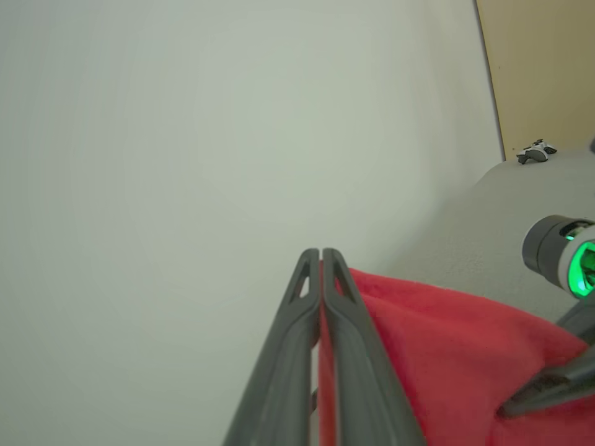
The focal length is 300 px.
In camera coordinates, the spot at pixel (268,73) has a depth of 828 mm.
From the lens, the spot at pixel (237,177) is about 768 mm away.
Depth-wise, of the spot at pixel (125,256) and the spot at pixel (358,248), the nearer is the spot at pixel (125,256).
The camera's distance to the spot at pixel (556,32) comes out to 1528 mm.
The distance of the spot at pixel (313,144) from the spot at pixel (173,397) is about 743 mm.
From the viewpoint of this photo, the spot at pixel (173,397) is 656 mm away.
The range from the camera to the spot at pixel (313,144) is 912 mm.
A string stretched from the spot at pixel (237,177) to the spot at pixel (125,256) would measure 301 mm.
